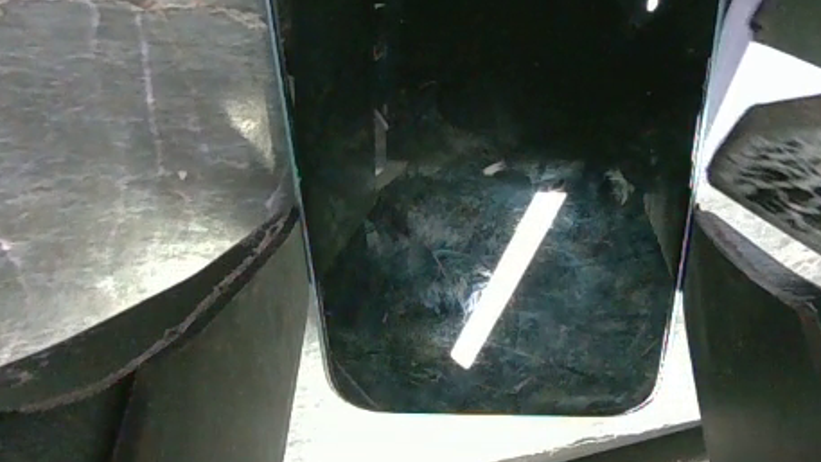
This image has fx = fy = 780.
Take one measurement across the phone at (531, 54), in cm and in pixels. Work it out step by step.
Actual span ≈ 6.8 cm
Endpoints: (282, 54), (708, 54)
Apparent span = 708 - 282 = 426 px
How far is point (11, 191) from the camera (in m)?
0.122
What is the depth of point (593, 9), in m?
0.120
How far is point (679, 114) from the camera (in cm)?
12.8
